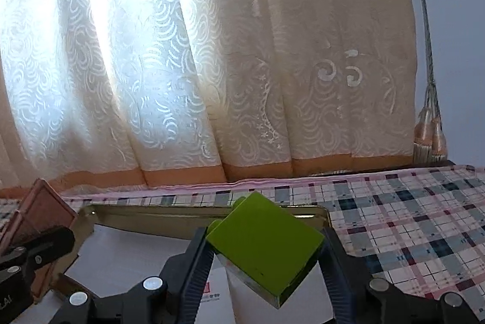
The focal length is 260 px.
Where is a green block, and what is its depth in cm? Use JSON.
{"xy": [264, 245], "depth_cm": 9.9}
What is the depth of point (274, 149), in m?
0.389
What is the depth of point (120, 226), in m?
0.280
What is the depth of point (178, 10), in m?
0.299
